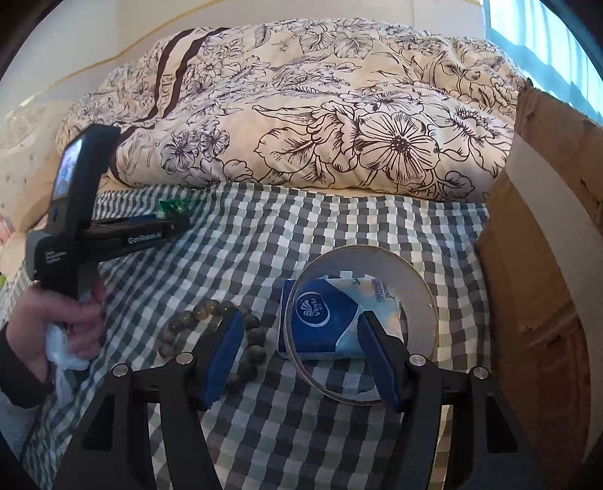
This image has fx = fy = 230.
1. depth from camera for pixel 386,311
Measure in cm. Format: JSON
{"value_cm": 12.8}
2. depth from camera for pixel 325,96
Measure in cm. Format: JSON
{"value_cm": 23.3}
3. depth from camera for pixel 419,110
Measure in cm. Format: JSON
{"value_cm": 20.6}
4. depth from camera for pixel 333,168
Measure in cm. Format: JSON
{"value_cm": 23.0}
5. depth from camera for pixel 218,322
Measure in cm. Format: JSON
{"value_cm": 15.6}
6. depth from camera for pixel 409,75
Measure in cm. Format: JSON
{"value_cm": 27.1}
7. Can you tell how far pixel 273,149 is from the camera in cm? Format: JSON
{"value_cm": 23.5}
